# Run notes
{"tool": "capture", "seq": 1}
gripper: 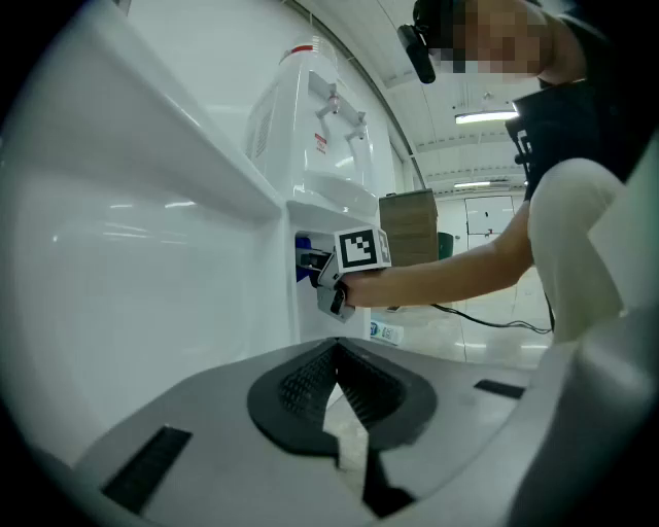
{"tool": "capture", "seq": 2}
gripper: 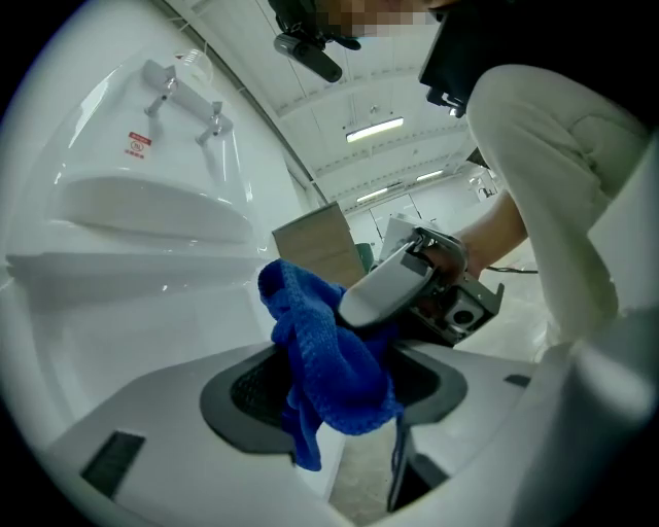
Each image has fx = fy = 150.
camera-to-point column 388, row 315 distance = 8 cm
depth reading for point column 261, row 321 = 24 cm
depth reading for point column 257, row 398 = 6 cm
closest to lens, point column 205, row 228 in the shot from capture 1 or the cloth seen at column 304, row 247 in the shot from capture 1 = Point column 205, row 228 in the shot from capture 1
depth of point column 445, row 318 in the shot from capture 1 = 64 cm
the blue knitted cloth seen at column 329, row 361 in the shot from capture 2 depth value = 7 cm
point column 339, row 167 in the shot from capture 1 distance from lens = 34 cm
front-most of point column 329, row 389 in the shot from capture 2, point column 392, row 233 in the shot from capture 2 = Point column 329, row 389 in the shot from capture 2
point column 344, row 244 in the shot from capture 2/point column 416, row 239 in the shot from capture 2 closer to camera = Point column 416, row 239 in the shot from capture 2
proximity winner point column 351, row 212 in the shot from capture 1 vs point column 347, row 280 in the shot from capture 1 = Point column 347, row 280 in the shot from capture 1
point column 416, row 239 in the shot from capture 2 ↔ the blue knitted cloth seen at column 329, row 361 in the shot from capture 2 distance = 13 cm
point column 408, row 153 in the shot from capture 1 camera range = 279 cm
